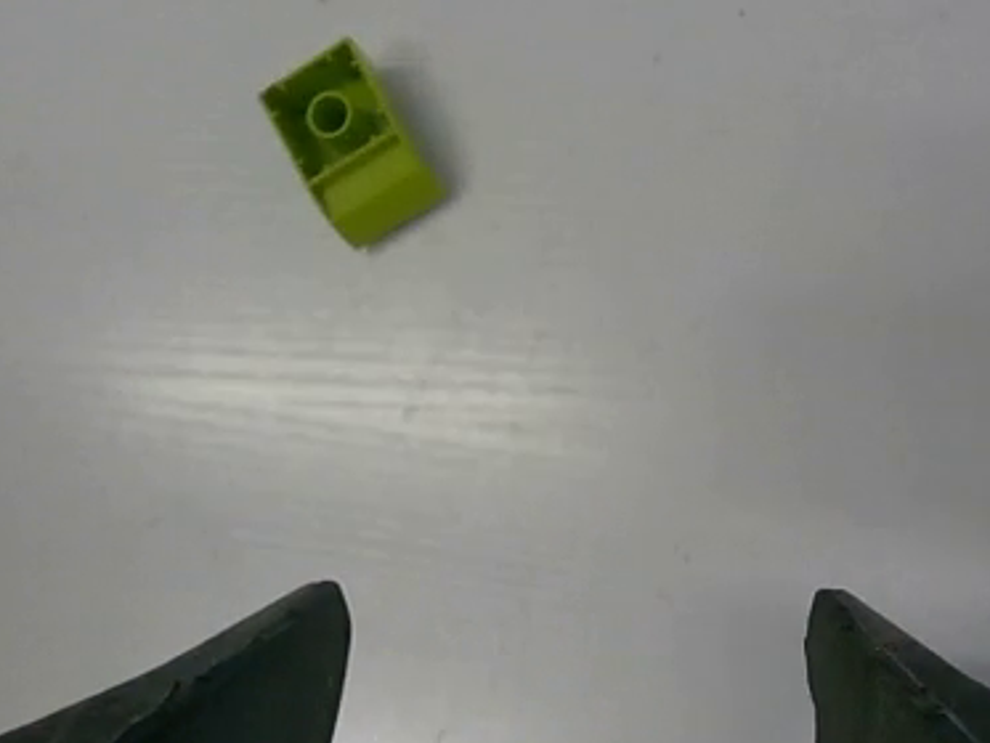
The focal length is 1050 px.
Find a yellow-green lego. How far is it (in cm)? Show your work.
Location: (356, 155)
Endpoints: (303, 66), (398, 226)
Size in the image = sqrt((398 - 303)^2 + (226 - 66)^2) = 186 px
True size ≈ 5.0 cm
Distance = focal length * true size / size in the image = 1050 * 5.0 / 186 = 28.2 cm
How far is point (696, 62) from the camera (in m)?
0.30
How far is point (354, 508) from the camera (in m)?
0.31
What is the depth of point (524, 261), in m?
0.30
